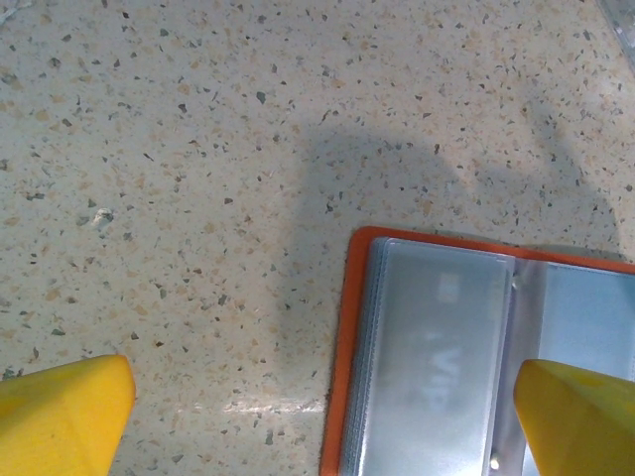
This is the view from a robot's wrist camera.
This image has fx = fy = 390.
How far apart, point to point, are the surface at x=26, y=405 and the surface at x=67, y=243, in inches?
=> 2.8 inches
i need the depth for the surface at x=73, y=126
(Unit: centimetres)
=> 12.6 centimetres
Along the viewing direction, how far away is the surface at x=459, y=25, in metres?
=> 0.161 metres
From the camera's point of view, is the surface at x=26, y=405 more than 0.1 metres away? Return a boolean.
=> False
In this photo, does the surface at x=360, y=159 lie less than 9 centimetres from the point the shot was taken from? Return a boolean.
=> False
